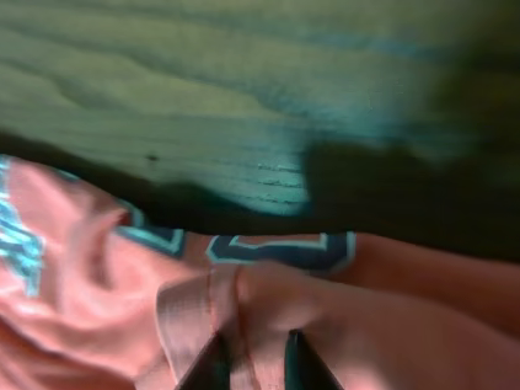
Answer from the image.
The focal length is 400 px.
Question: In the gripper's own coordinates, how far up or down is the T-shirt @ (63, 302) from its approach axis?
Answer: The gripper should go 2.9 centimeters down.

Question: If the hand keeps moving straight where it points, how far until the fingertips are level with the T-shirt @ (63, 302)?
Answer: The T-shirt @ (63, 302) is 6.4 centimeters ahead.

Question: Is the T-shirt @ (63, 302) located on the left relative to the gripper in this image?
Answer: Yes

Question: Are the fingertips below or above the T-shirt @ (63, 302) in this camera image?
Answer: The fingertips appear below the T-shirt @ (63, 302) in the camera image.

